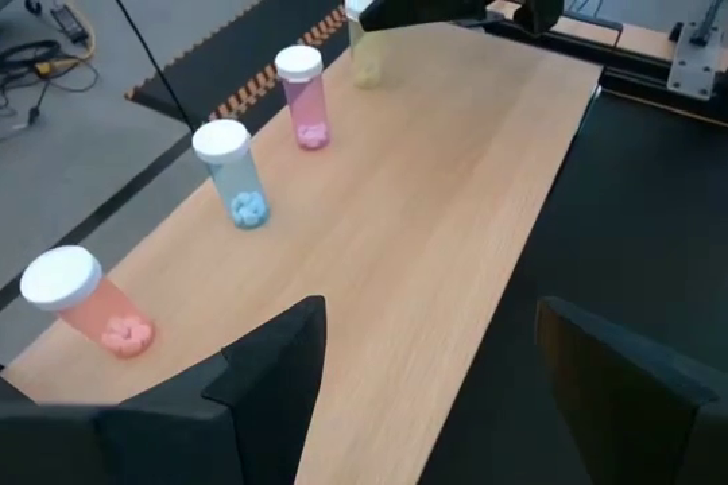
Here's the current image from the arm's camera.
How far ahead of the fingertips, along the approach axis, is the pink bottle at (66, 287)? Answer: 2.0 in
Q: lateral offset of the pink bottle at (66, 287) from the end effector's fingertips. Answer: 5.2 in left
